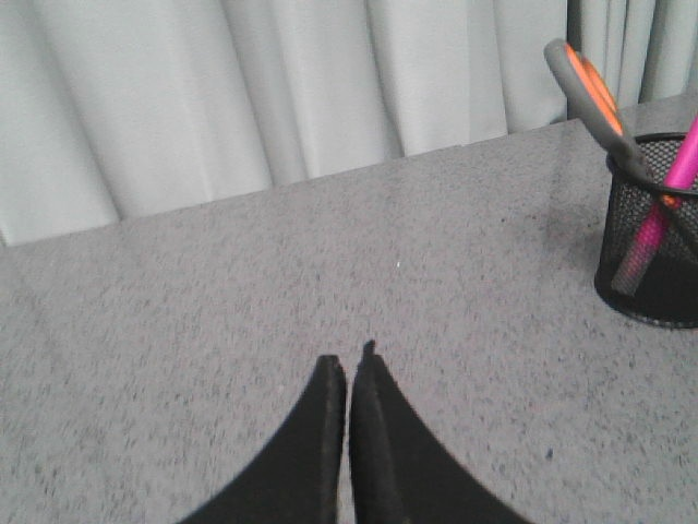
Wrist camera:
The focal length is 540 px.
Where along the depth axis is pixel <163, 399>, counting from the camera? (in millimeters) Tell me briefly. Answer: Pixel <163, 399> is at a depth of 332mm.
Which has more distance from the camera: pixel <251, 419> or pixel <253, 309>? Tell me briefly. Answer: As for pixel <253, 309> and pixel <251, 419>, the farther away is pixel <253, 309>.
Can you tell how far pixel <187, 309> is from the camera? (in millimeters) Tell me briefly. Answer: Pixel <187, 309> sits 407mm from the camera.
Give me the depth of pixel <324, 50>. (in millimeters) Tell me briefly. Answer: From where the picture was taken, pixel <324, 50> is about 517mm away.
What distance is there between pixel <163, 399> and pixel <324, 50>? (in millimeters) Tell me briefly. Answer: Measured in 3D, the distance from pixel <163, 399> to pixel <324, 50> is 346mm.
